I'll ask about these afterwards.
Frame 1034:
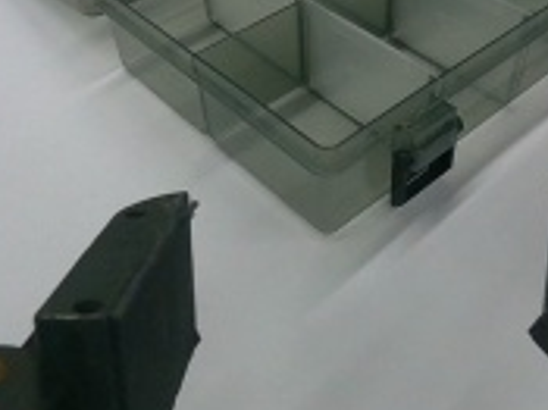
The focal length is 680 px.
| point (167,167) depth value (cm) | 24.9 |
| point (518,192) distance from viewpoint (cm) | 23.0 |
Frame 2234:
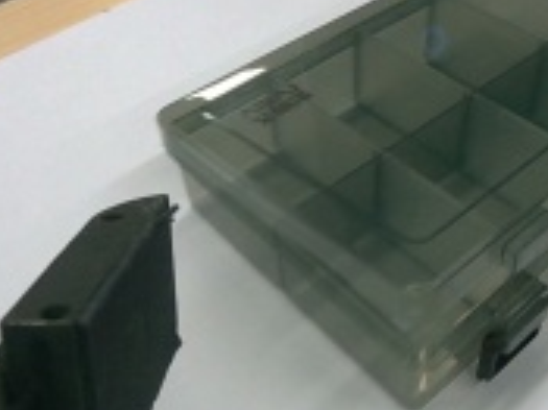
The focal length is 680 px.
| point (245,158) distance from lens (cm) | 25.0 |
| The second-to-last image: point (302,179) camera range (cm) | 21.4 |
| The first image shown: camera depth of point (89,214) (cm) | 23.7 |
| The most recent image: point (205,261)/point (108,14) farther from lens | point (108,14) |
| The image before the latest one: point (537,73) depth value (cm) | 25.9 |
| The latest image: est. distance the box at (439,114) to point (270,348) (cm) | 11.9 |
